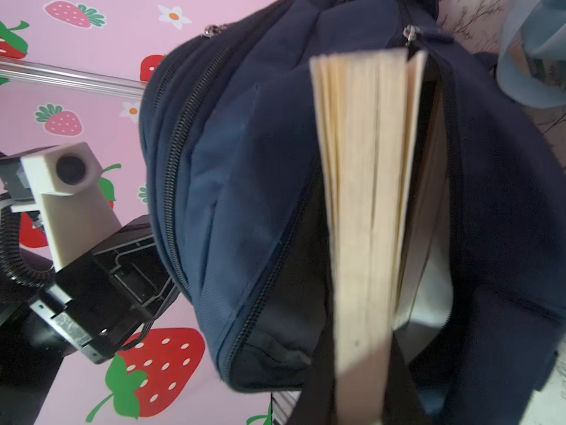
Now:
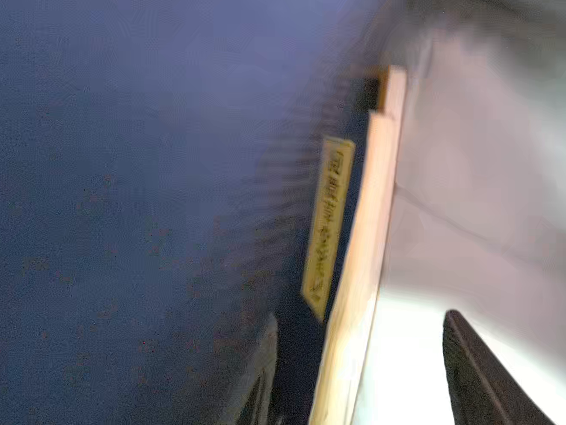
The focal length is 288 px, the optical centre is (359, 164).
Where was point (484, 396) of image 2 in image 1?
on the gripper
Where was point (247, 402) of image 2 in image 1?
on the gripper
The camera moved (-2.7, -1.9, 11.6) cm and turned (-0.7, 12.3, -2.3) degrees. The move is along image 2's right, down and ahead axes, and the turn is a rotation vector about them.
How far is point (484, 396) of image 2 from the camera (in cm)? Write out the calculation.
Same point in image 1: it moves with the camera, so can't triangulate
Estimated depth ≈ 6.4 cm
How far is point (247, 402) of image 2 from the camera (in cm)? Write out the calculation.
Same point in image 1: it moves with the camera, so can't triangulate
Estimated depth ≈ 7.5 cm
